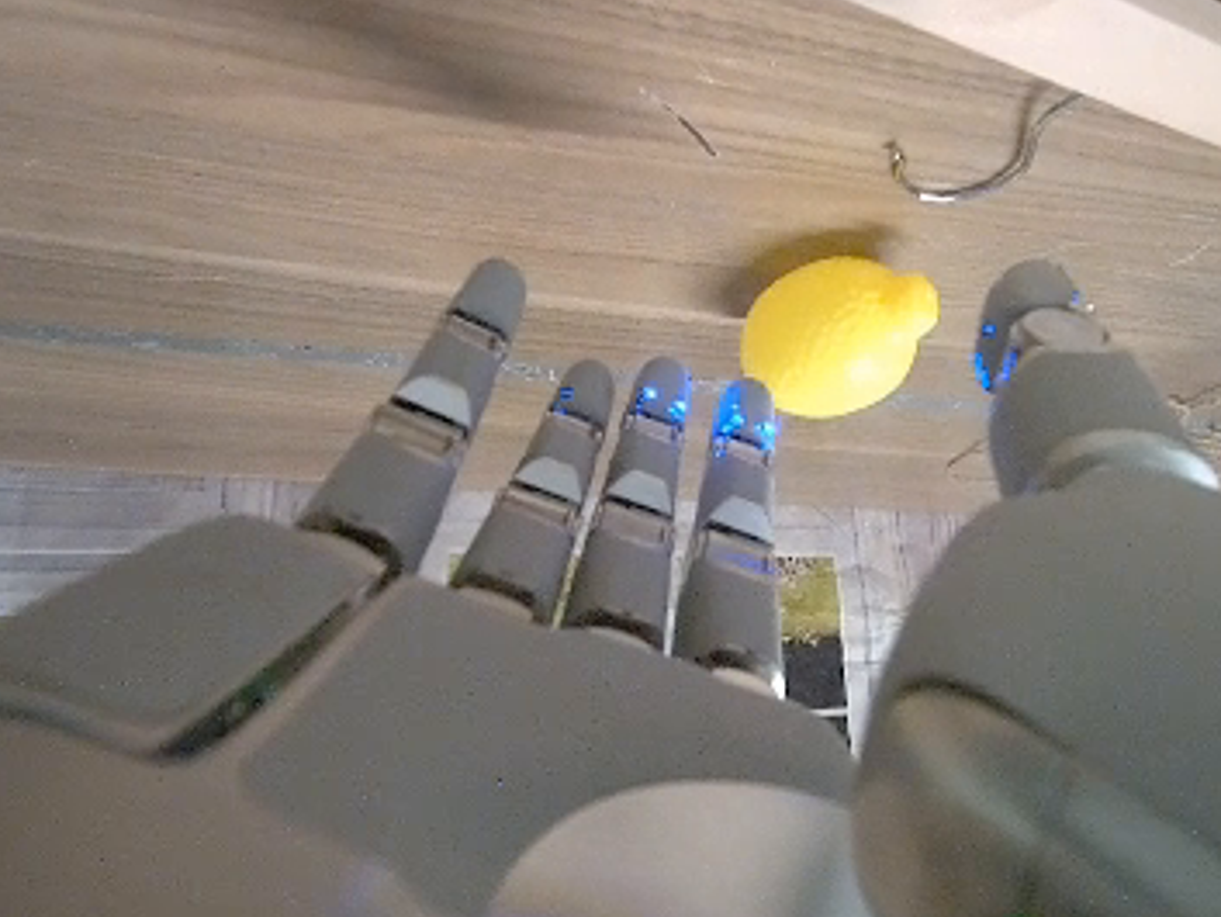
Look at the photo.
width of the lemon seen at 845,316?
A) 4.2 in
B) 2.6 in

B

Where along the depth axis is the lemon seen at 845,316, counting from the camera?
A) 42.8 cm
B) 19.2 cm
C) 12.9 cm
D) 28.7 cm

D

